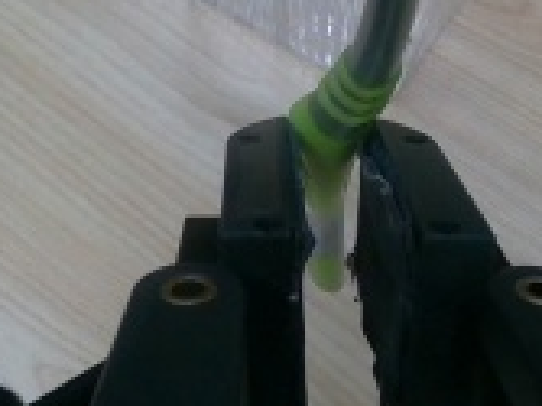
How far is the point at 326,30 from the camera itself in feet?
0.820

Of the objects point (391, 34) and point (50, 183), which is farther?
point (50, 183)

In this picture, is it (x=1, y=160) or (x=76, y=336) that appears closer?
(x=76, y=336)

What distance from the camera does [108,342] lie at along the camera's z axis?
0.245 metres

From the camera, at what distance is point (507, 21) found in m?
0.281

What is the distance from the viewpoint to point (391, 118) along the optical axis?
269 millimetres

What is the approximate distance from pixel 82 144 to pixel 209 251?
0.193 meters

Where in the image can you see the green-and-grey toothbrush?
(374, 4)

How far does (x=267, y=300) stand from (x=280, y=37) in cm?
20.7

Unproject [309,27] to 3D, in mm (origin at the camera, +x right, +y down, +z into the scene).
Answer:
(14, -64, 254)

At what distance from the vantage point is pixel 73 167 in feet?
0.871

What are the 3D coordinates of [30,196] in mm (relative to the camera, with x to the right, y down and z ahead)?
(-90, -3, 262)

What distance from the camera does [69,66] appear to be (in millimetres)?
279

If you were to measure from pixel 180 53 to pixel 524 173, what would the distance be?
140 millimetres

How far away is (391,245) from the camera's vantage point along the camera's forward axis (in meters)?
0.088

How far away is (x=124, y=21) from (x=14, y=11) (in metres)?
0.048

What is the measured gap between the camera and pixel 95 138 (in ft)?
0.883

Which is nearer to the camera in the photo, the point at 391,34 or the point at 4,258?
the point at 391,34
